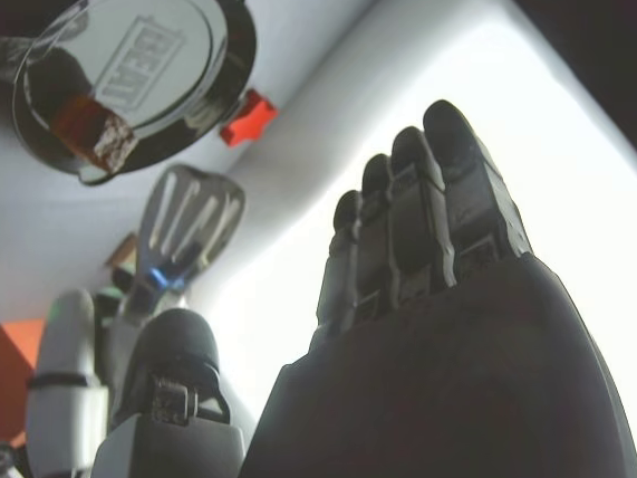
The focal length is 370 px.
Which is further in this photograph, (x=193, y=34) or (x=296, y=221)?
(x=296, y=221)

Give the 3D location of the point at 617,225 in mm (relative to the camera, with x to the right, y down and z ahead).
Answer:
(305, -15, 350)

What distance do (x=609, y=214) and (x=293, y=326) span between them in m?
0.380

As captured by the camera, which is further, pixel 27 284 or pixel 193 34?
pixel 27 284

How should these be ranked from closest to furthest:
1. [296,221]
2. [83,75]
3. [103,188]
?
1. [83,75]
2. [103,188]
3. [296,221]

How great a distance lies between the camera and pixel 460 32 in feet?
1.174

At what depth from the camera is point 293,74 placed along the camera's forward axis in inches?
14.77

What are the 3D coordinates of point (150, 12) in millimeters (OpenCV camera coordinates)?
(-90, -121, 212)

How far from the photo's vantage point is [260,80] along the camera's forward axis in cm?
34.4

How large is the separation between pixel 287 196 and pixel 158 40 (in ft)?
0.757

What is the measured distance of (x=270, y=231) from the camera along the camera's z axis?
18.11 inches

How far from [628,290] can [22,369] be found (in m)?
0.621

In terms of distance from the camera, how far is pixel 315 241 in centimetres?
44.9

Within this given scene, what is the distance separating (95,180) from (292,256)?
23.6 centimetres

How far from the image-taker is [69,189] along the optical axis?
0.291 meters

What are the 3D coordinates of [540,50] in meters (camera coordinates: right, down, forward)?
(0.211, -0.179, 0.341)

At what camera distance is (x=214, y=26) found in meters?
0.248

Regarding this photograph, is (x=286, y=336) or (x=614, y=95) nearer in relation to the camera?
(x=614, y=95)

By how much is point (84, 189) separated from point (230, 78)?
14.2 cm

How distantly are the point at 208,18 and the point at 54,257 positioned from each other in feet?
0.829

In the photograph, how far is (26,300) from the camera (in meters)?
0.379

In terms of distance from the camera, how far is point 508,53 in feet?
1.146

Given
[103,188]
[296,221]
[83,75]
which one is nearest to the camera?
[83,75]
